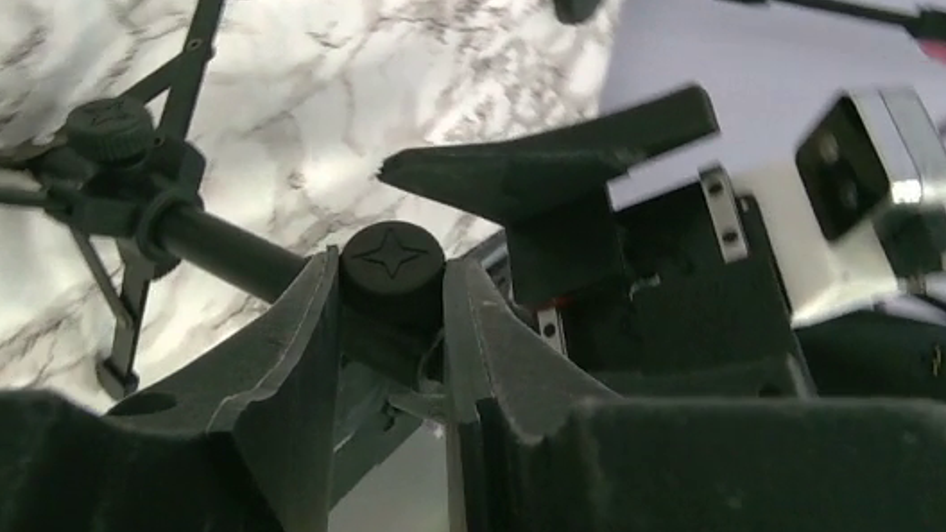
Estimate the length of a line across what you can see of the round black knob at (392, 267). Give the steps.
Real size ≈ 2.0 cm
Edges: (389, 321), (395, 223)
Apparent size = √((395 - 389)² + (321 - 223)²) = 98 px
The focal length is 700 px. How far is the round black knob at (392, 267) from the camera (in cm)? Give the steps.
Depth = focal length × real size / apparent size = 700 × 2.0 / 98 = 14.3 cm
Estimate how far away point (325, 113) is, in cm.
35.1
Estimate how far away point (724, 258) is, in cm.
25.1
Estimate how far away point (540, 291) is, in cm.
28.6
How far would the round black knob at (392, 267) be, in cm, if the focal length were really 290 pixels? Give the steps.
Depth = focal length × real size / apparent size = 290 × 2.0 / 98 = 5.9 cm
